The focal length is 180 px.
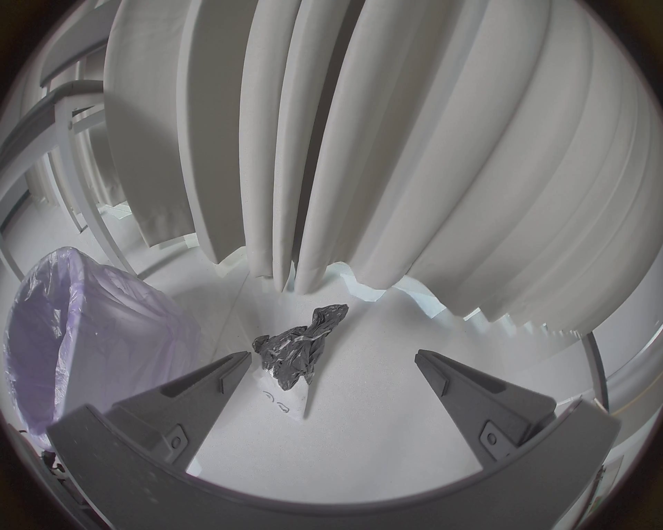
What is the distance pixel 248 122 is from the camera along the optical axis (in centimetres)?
16.0

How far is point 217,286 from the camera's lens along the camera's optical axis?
358 mm

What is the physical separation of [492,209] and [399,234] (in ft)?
0.63

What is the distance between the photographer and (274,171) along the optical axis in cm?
20.8

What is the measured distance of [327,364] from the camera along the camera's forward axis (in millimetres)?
313

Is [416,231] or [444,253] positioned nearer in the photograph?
[416,231]

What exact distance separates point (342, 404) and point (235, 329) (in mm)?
246

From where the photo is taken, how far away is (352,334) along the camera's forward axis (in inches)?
14.30

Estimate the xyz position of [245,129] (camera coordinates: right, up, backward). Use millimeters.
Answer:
(-100, 160, -168)

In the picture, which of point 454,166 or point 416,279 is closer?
point 454,166

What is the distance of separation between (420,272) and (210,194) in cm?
49.5

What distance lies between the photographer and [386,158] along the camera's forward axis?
256 mm

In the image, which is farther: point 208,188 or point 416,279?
point 416,279

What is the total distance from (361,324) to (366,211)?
0.24 metres

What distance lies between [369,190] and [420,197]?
0.09m

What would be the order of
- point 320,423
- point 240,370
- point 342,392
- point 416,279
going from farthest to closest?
point 416,279 > point 342,392 > point 320,423 > point 240,370

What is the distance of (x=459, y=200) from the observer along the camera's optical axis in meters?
0.28

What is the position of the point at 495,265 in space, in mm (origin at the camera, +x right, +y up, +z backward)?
(348, -1, -294)

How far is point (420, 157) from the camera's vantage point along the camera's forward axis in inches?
8.56

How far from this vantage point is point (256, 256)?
12.70 inches

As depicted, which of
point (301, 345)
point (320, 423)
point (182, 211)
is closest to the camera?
point (301, 345)

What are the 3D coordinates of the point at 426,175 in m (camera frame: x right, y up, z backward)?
(0.143, 0.132, -0.229)

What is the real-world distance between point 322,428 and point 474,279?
0.43 meters
